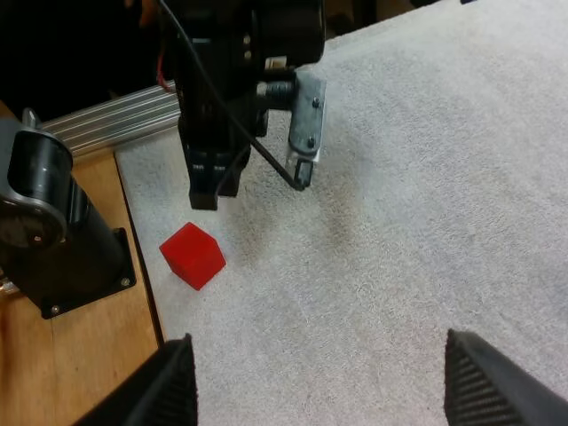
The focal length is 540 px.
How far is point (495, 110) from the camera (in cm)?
60.5
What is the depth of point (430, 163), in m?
0.569
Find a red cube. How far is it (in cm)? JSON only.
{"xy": [193, 256], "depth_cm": 48.6}
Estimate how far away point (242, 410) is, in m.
0.432
